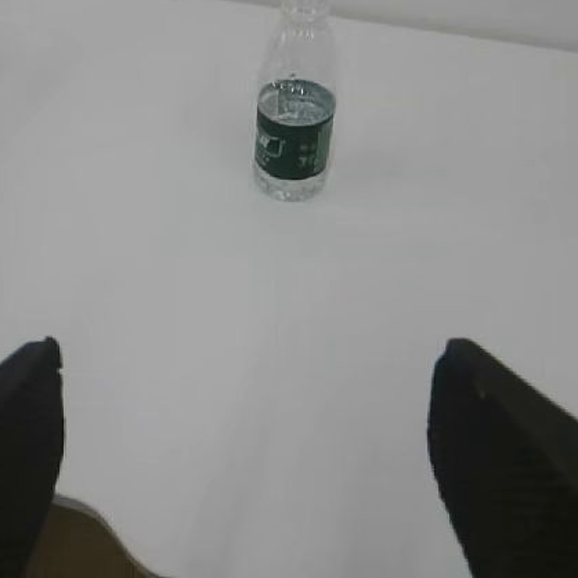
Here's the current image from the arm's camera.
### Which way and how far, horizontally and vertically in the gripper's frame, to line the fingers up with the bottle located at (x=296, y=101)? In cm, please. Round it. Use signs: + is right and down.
(+4, +5)

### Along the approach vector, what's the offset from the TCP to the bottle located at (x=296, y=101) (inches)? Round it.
14

